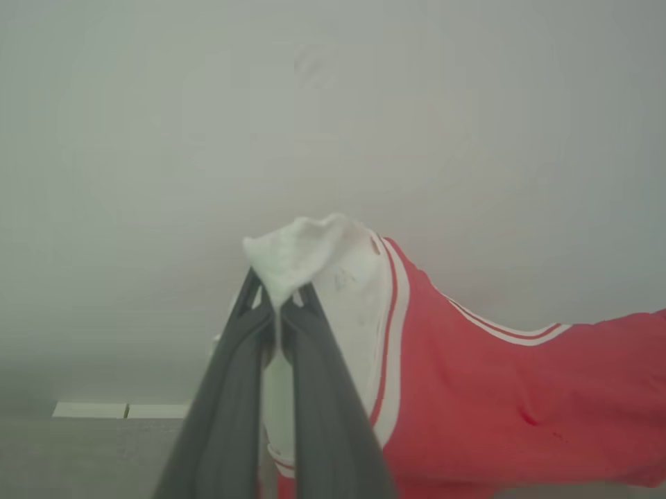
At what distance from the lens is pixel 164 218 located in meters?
0.312

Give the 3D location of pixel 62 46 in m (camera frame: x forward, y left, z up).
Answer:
(0.229, 0.210, 0.159)

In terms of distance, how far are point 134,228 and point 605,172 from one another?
0.491 m

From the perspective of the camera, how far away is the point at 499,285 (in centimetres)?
43.0

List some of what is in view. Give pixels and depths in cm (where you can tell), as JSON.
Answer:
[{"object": "plain pale wall", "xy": [127, 139], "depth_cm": 27.1}, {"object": "garment", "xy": [509, 402]}, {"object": "white strip", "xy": [121, 410]}]

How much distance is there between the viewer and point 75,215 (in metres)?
0.294

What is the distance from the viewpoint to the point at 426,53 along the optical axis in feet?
0.944

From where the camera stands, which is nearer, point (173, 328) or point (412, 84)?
point (412, 84)

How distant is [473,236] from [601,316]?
0.260 m

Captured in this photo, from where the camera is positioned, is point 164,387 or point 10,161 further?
point 164,387

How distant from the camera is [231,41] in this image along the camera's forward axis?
0.253 meters

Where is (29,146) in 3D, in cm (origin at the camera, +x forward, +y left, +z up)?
(25.7, 26.3, 9.0)

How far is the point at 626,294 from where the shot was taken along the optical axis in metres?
0.482

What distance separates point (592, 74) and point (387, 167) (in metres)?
0.206

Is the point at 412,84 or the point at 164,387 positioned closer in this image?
the point at 412,84

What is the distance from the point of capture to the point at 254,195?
318mm

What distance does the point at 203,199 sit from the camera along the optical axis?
12.21 inches

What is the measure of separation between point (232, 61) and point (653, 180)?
0.463m
